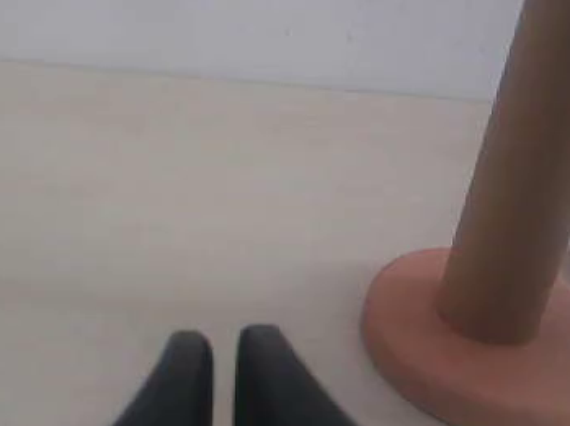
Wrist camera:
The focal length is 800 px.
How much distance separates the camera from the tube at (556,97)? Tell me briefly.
I'd estimate 33.2 cm.
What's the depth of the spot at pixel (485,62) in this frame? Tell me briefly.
Depth: 68.5 cm.
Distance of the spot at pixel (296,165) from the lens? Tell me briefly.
It's roughly 55.5 cm from the lens.
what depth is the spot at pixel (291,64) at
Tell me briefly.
It's roughly 67.2 cm from the lens.
